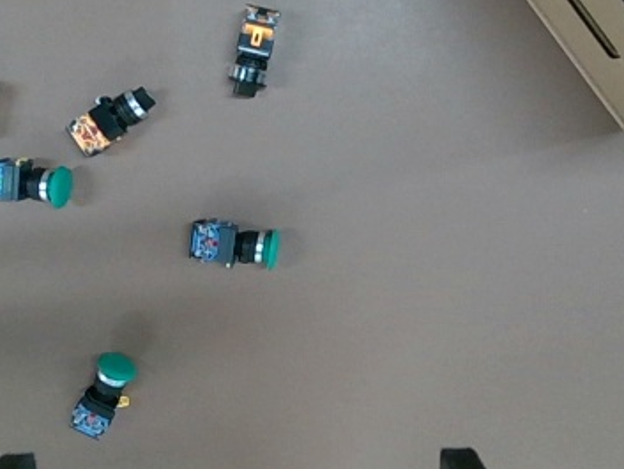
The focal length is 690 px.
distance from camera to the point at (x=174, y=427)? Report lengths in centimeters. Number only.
68
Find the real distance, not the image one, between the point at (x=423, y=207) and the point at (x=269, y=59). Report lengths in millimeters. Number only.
197
